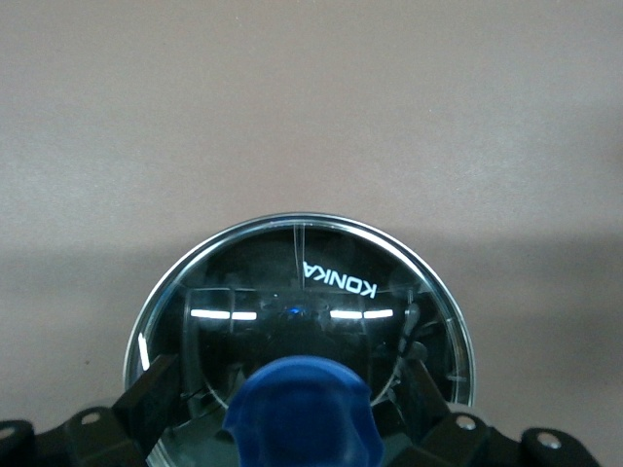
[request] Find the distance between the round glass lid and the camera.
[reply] 187mm.
